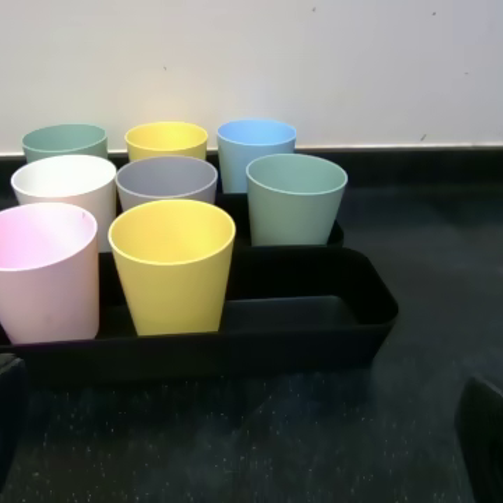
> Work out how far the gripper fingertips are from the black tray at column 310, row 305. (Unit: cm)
Distance is 26.0 cm.
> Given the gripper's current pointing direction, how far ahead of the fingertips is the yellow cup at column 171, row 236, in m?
Roughly 0.197 m ahead of the tips.
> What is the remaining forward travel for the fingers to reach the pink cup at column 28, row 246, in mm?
About 182 mm along the axis.
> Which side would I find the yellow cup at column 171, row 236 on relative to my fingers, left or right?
The yellow cup at column 171, row 236? left.
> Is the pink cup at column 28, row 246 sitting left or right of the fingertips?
left
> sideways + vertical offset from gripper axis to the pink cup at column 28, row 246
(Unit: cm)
To line the gripper up with the pink cup at column 28, row 246 in its own frame, it should move 13.5 cm to the left and 5.2 cm down.
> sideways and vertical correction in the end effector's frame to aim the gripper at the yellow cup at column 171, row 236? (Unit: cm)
The gripper should go 4.5 cm to the left and 4.9 cm down.
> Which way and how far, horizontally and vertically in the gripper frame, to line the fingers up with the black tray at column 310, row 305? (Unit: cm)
The sideways and vertical offset from the gripper's axis to the black tray at column 310, row 305 is 5.5 cm to the right and 11.6 cm down.
